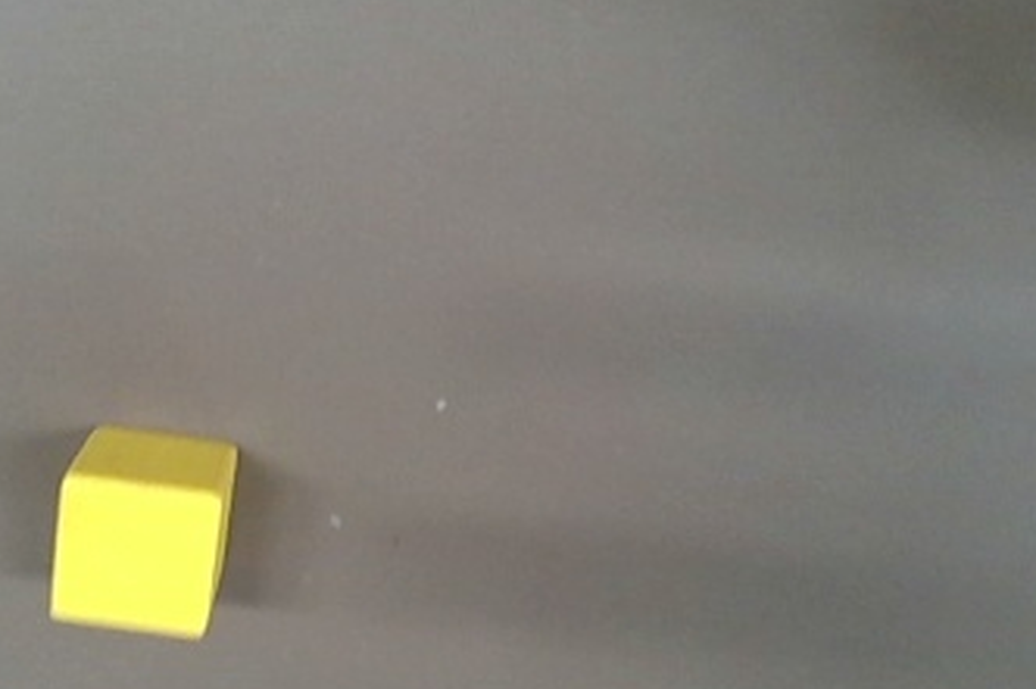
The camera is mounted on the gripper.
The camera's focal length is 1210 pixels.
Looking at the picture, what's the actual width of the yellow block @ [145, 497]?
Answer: Roughly 5.1cm
